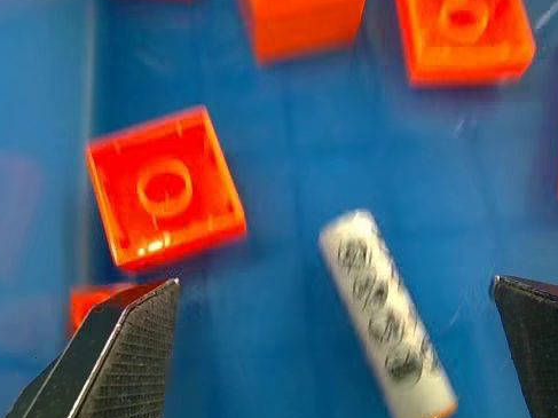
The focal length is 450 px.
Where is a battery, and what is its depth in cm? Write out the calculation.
Location: (414, 381)
Endpoints: (357, 334), (415, 309)
Size in the image = sqrt((415 - 357)^2 + (334 - 309)^2) = 63 px
True size: about 1.5 cm
Depth = focal length * true size / size in the image = 450 * 1.5 / 63 = 10.7 cm
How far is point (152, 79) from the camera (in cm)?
13.6
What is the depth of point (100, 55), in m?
0.136
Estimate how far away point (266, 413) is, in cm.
11.5
